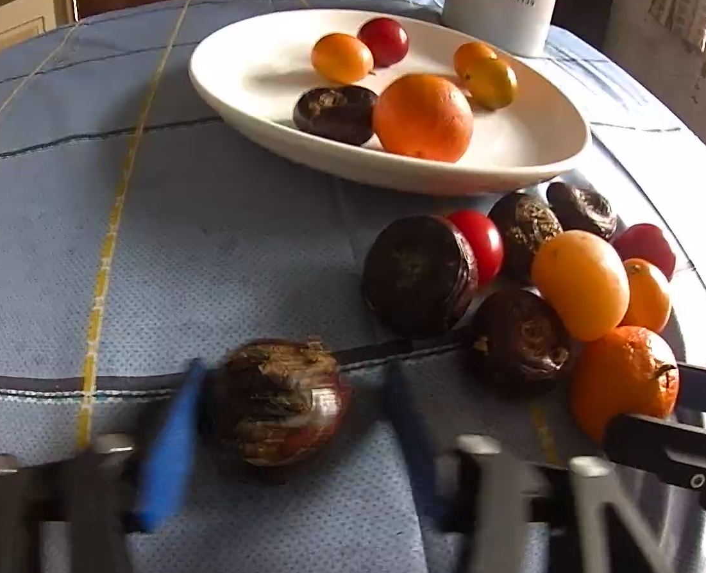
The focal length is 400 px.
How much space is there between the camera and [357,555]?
9.6 centimetres

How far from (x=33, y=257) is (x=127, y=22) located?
40.2 cm

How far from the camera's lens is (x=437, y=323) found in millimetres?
127

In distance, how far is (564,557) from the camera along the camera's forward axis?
0.05 metres

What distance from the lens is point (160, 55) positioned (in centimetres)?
28.0

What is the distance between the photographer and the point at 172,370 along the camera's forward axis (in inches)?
4.83

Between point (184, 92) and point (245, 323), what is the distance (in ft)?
0.65

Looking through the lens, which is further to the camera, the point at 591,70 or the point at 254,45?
the point at 591,70

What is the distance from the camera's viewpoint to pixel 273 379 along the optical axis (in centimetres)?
9.9

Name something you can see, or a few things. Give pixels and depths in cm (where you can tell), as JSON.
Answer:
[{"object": "dark brown water chestnut", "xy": [277, 409]}, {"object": "white oval dish", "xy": [544, 151], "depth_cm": 21.3}]

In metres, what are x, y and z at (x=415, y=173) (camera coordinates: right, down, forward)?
(0.025, -0.042, 0.144)

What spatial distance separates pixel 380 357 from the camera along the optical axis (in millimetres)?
137

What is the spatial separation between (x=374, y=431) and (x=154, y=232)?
12.3cm

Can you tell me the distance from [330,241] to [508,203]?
0.08m

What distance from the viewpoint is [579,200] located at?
18.2 cm

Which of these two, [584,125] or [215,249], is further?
[584,125]

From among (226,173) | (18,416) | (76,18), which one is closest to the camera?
(18,416)

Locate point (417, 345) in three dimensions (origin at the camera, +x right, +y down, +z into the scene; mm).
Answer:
(24, 22, 142)
